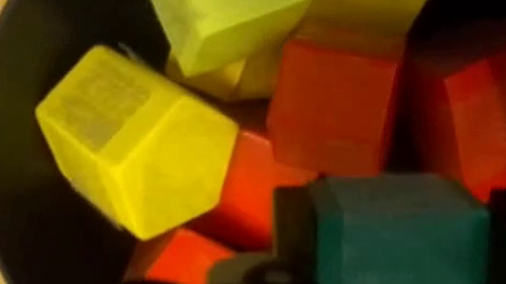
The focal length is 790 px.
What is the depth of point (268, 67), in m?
0.211
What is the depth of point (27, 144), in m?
0.211
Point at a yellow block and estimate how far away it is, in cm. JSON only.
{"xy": [138, 138], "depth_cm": 19.1}
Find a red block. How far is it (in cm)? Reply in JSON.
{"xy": [488, 79], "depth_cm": 19.7}
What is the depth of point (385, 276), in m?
0.151
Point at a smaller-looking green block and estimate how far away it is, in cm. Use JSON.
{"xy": [401, 248], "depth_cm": 15.1}
